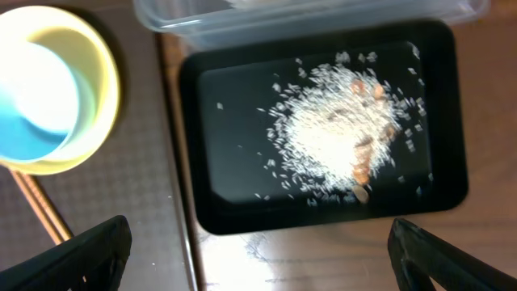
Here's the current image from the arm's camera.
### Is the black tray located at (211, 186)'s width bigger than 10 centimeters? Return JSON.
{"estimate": true}

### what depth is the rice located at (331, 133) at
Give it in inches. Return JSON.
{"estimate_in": 11.5}

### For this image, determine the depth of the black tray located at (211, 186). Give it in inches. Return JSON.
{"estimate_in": 12.0}

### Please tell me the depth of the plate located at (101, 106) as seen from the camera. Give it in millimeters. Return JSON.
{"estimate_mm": 306}

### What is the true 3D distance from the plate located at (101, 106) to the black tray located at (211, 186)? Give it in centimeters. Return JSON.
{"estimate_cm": 15.9}

